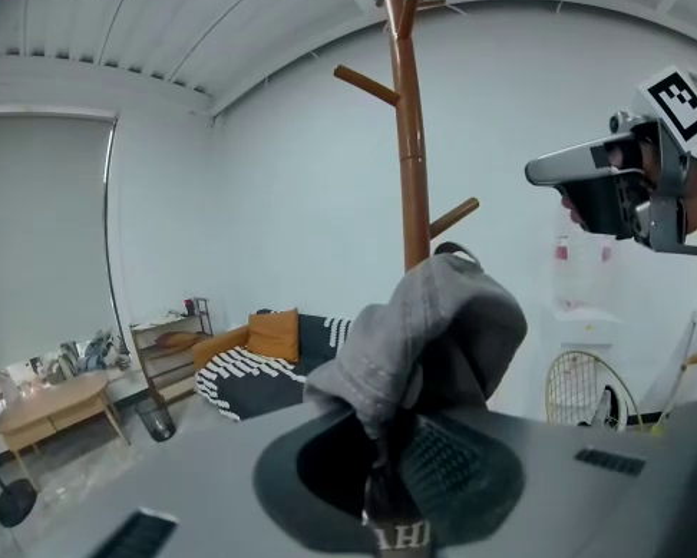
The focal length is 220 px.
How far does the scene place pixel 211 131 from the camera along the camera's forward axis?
191.0 cm

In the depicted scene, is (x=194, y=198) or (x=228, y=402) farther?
(x=194, y=198)

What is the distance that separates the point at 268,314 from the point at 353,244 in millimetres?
875

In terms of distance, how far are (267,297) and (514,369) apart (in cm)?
181.1

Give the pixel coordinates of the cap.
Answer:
(436, 329)

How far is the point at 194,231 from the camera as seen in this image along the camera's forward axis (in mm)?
1878

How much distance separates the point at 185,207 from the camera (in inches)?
70.76

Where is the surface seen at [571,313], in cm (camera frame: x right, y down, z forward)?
(91.5, 13.7, 61.4)

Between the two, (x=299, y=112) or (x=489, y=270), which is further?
(x=299, y=112)

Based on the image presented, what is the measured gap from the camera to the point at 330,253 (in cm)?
143.5

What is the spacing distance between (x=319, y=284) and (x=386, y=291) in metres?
0.493

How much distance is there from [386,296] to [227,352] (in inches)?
49.62

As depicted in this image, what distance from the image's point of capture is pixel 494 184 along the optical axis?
879mm

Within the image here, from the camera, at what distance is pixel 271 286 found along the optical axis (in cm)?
174.2

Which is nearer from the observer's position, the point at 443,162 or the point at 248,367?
the point at 443,162

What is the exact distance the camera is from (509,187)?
0.839 metres

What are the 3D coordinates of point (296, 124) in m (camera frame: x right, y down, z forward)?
(-0.426, -1.179, 1.470)

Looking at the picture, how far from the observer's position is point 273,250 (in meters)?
1.693
